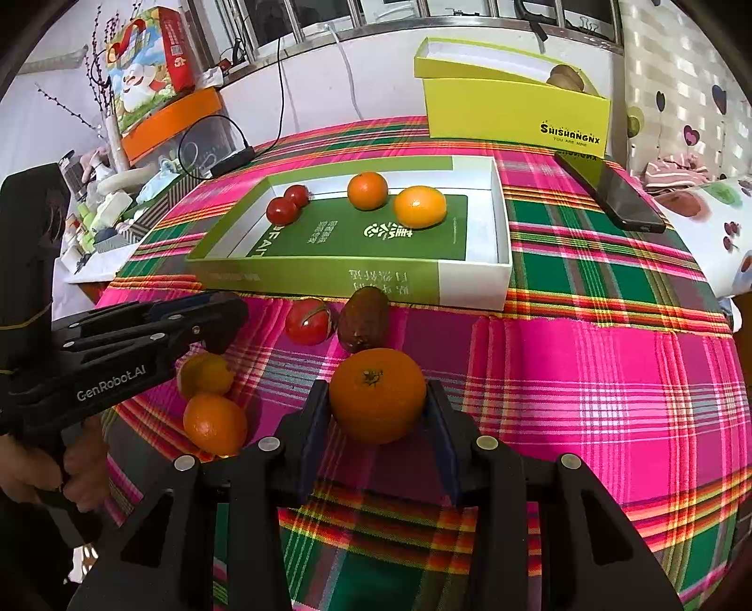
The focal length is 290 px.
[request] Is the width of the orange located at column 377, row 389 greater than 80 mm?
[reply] nope
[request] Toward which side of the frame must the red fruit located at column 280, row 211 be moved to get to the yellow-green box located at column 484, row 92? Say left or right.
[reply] right
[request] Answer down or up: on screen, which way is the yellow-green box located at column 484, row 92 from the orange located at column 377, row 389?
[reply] up
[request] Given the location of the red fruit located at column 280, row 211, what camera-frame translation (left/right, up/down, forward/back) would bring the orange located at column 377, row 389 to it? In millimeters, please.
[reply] left: 89 / up: 125 / forward: 149
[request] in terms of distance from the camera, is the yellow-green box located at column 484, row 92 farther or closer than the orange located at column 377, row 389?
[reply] farther
